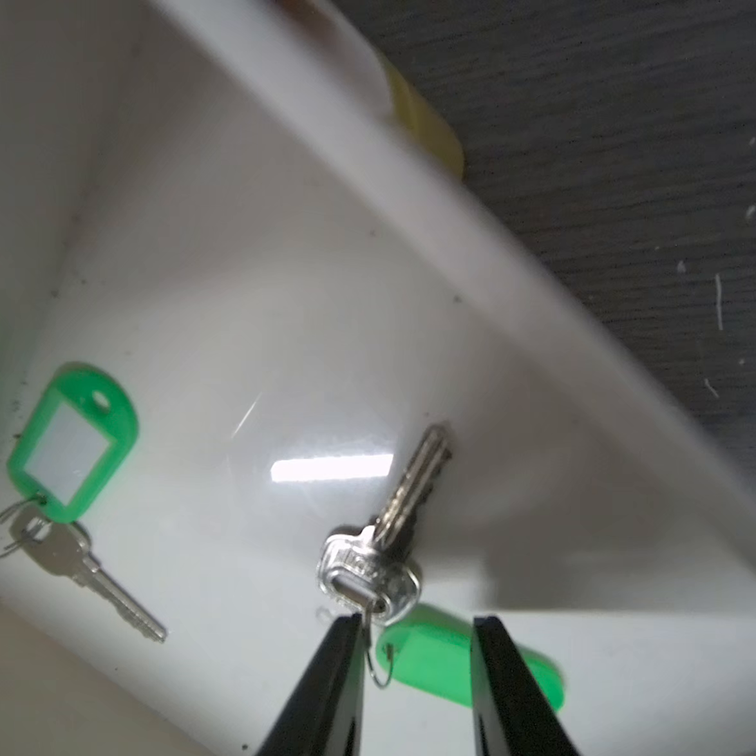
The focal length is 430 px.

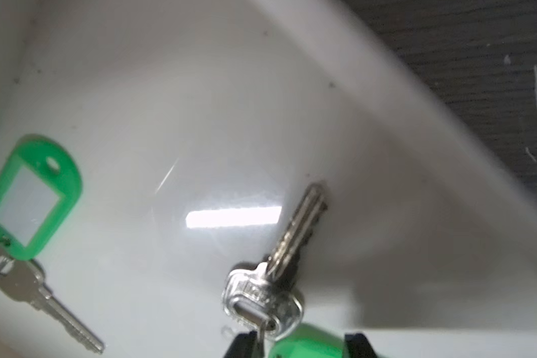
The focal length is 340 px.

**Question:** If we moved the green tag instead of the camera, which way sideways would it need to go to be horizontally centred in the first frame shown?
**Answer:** right

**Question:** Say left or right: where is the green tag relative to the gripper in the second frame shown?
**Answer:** left

